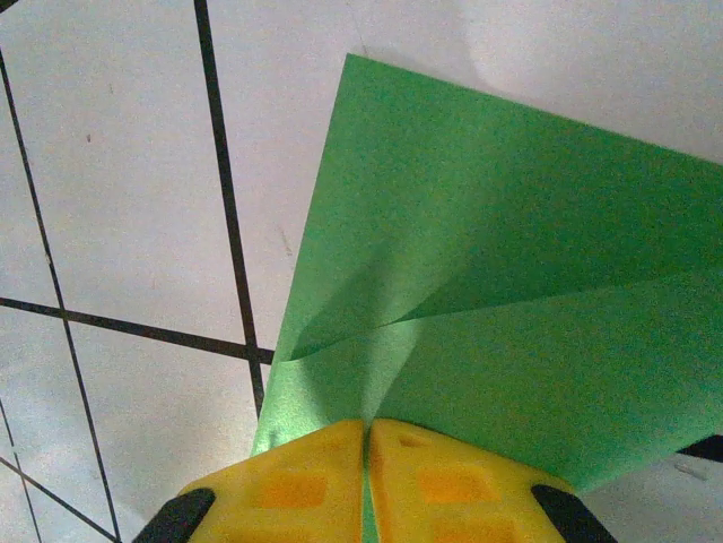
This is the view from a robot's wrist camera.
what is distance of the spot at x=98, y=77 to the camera 116 mm
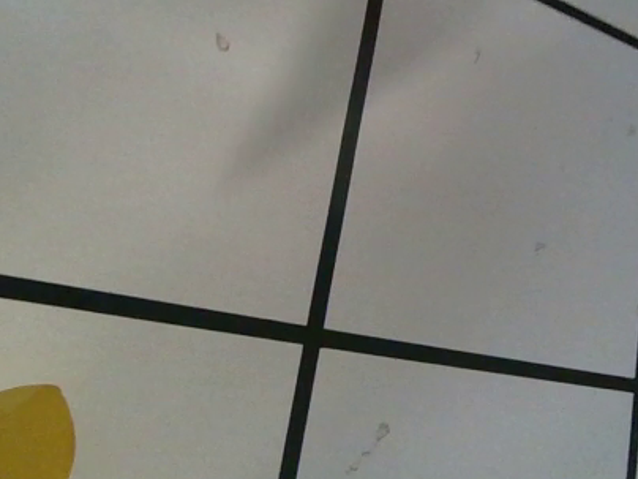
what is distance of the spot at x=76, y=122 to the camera 119 mm
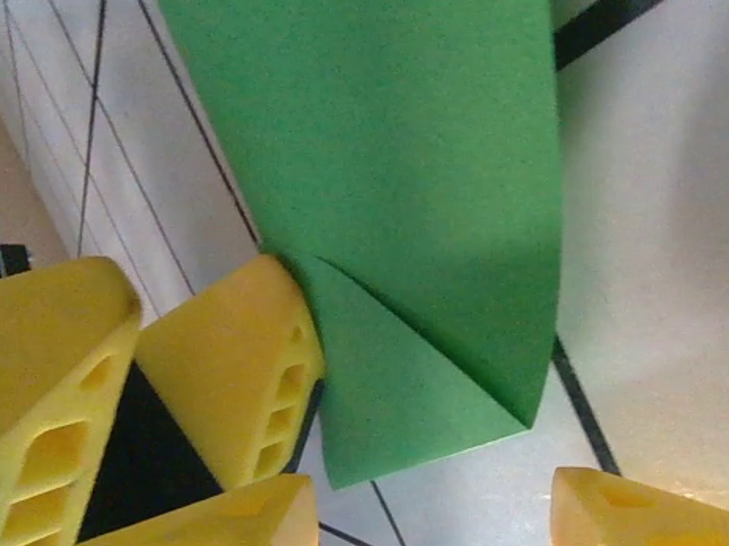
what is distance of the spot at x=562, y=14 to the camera 68 mm
